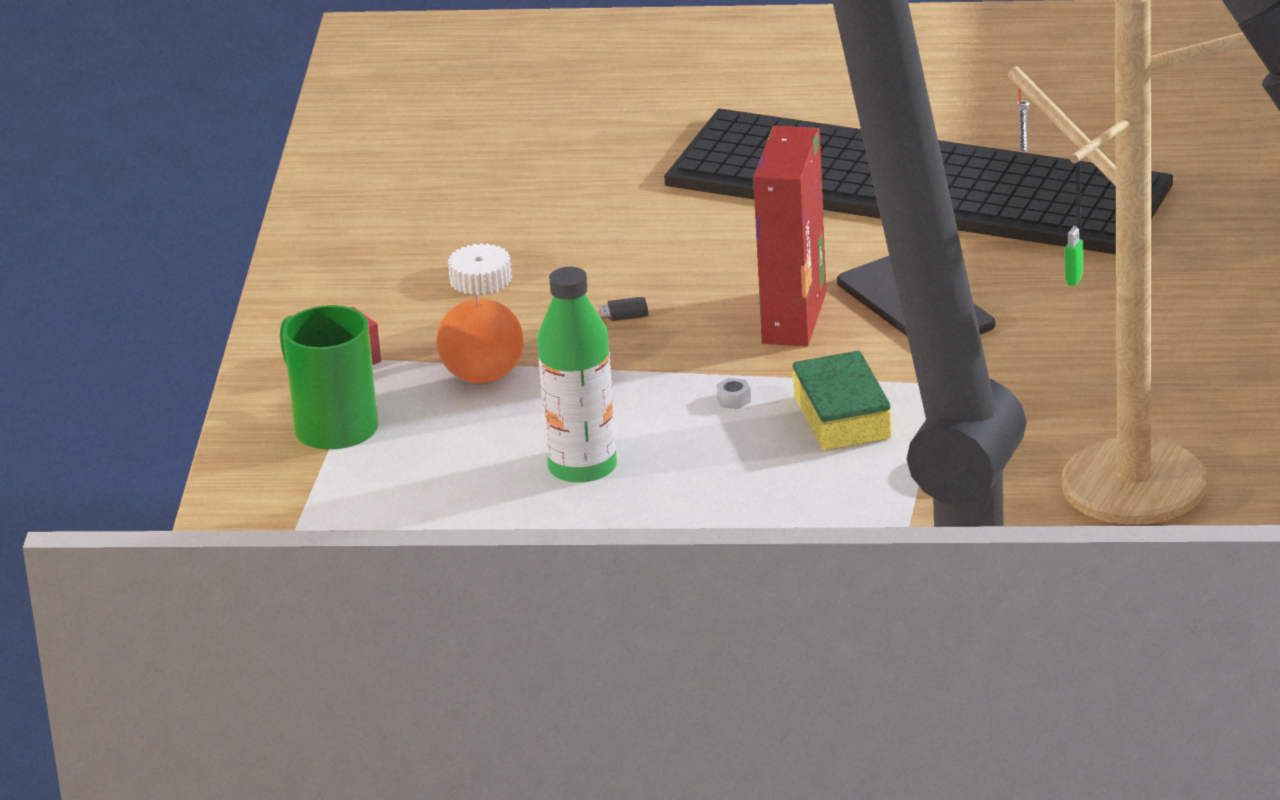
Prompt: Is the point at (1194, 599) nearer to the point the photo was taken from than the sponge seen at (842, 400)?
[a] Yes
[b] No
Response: a

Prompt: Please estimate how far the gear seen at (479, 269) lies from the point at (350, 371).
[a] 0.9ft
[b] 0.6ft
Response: a

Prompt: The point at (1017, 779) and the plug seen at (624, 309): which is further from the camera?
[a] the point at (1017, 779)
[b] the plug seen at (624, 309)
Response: b

